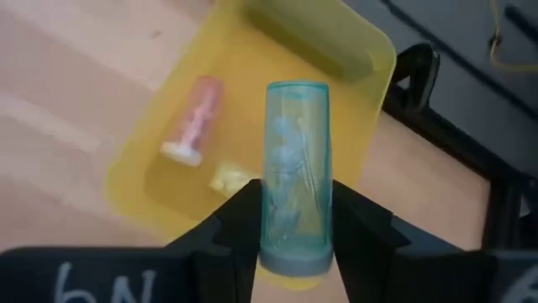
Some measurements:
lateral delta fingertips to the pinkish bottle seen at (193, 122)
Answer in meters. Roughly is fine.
Estimate: 0.06 meters to the left.
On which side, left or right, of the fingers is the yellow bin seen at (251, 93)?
Left.
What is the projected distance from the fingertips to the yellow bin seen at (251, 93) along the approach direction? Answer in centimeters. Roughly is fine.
Around 13 centimeters forward.
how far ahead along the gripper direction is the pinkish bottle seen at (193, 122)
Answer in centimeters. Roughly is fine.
Around 9 centimeters to go.
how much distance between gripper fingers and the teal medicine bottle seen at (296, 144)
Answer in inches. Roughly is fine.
That's about 1 inch.
